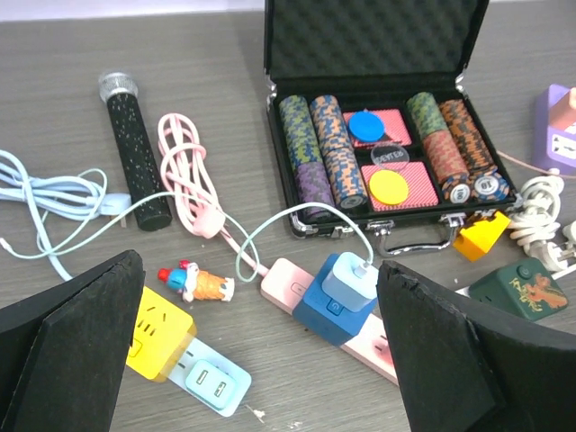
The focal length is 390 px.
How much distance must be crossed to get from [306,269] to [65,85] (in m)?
0.420

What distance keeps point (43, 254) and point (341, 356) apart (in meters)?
0.329

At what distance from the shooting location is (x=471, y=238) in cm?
47.4

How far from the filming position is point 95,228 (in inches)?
17.32

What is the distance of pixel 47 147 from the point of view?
1.574ft

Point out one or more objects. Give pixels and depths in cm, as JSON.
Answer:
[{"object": "dark blue adapter", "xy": [326, 309], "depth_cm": 35.0}, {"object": "light-blue plug", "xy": [348, 280], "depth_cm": 31.9}, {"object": "yellow cube adapter", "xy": [158, 334], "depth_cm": 31.7}, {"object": "light-blue strip", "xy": [207, 382], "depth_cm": 31.9}, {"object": "pink power strip", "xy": [283, 282], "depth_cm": 41.7}]

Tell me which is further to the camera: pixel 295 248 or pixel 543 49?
pixel 543 49

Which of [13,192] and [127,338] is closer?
[127,338]

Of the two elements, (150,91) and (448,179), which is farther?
(150,91)

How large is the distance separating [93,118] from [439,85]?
0.492m

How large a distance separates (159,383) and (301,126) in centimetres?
33.5

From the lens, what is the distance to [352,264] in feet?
1.069

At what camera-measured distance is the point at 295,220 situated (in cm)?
44.4

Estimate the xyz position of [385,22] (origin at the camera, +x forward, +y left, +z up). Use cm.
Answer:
(52.2, -12.9, 25.8)

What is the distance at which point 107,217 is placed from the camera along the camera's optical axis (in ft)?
1.471

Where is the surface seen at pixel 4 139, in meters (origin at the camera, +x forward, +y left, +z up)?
(0.475, 0.363, 0.097)

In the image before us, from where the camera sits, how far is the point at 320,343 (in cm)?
42.1

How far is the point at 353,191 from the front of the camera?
46.0cm
